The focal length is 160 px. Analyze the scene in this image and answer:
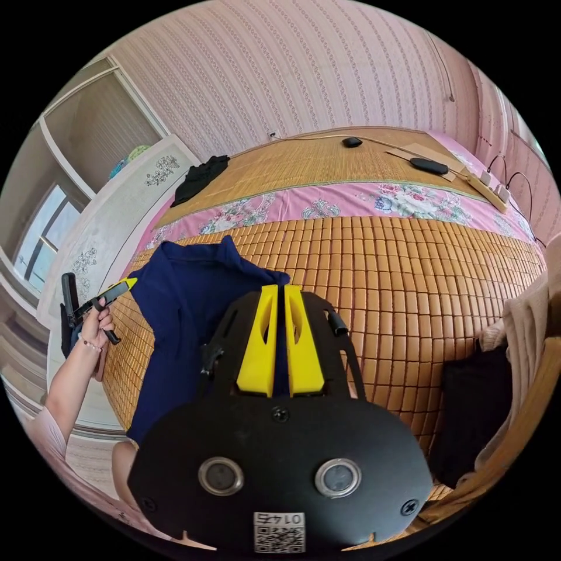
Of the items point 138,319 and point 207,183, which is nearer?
point 138,319

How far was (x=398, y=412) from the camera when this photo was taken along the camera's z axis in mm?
152

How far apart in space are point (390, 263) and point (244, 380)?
0.301 metres

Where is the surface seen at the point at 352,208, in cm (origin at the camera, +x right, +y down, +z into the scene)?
(17.4, -19.0, 35.4)

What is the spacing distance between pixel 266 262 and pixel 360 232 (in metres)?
0.213

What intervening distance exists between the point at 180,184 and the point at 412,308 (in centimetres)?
141.9

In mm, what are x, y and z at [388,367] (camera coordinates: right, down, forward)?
(154, 116, 188)

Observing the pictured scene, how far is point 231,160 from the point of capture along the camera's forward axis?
38.12 inches

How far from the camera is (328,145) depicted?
0.604 m

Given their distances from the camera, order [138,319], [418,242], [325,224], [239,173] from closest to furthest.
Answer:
1. [418,242]
2. [325,224]
3. [138,319]
4. [239,173]

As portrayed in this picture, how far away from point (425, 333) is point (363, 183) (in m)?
0.420

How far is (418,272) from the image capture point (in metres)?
0.230

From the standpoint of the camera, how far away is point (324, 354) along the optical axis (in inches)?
2.72

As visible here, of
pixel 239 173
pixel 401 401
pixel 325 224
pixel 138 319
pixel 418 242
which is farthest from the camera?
pixel 239 173

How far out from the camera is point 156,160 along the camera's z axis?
0.827 m

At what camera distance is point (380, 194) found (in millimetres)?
346

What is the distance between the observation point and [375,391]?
18.0 cm

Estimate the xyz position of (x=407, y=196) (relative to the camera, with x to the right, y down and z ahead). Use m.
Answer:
(0.328, -0.233, 0.314)

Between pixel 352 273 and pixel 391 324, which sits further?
pixel 352 273

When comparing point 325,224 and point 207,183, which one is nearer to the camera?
point 325,224

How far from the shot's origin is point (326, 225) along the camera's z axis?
1.144 feet

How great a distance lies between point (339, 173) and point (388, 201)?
0.217 meters

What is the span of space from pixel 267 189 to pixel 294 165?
194 millimetres
